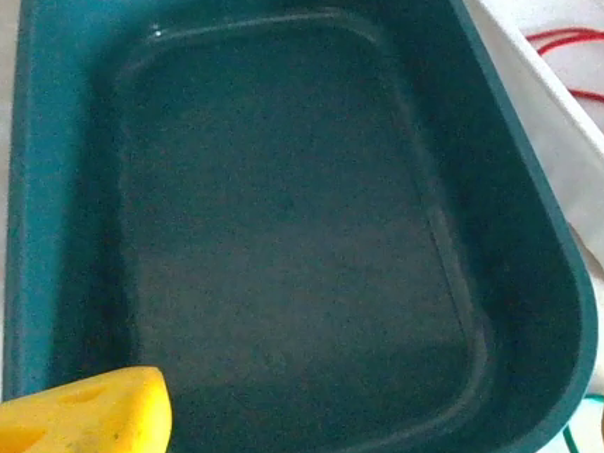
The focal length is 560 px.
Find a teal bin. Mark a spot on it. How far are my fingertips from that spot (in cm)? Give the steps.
Where the fingertips would meet: at (386, 399), depth ≈ 9.4 cm
Teal bin: at (518, 180), depth ≈ 19.1 cm
Forward = object depth - fingertip depth = 19.1 - 9.4 = 9.7 cm
Right of the fingertips ≈ 4.6 cm
Down from the fingertips ≈ -4.0 cm
Total distance = sqrt(forward^2 + right^2 + down^2) = sqrt(9.7^2 + 4.6^2 + (-4.0)^2) = 11.5 cm
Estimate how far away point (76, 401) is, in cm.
7.8
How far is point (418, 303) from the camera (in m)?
0.221
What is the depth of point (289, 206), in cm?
23.9
